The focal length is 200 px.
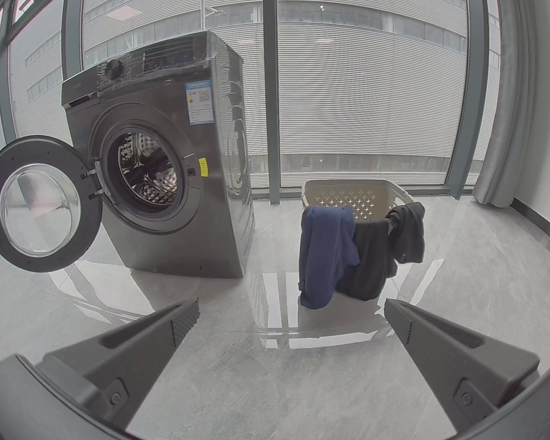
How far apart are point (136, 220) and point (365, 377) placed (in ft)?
3.00

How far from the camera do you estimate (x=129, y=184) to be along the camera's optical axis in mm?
685

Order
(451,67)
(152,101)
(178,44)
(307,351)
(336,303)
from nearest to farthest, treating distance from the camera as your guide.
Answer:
(178,44) → (152,101) → (307,351) → (336,303) → (451,67)

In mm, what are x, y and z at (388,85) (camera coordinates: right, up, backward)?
(738, 866, -1011)

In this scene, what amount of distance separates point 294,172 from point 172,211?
36.91 inches

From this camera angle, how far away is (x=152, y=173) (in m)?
0.86

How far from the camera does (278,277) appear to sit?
823 mm

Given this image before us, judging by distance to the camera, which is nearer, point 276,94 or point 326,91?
point 276,94

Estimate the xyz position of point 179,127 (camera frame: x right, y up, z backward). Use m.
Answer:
(-0.261, 0.245, -0.480)

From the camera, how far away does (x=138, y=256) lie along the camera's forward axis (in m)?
0.78

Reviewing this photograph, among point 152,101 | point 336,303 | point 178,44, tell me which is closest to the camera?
point 178,44

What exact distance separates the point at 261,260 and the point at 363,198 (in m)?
0.53

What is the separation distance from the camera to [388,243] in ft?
1.87

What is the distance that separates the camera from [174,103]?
44.2cm

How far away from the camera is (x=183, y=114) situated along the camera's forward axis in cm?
45.9

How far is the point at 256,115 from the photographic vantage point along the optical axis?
113.7 centimetres

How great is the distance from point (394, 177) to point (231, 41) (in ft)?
4.87

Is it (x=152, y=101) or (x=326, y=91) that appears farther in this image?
(x=326, y=91)

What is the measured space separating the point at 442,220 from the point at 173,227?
58.76 inches

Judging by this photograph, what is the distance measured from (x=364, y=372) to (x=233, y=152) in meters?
0.80

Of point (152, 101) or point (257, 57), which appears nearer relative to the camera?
point (152, 101)

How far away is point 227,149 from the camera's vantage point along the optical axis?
22.61 inches

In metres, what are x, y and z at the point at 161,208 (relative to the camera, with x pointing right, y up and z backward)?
(-0.421, 0.038, -0.686)
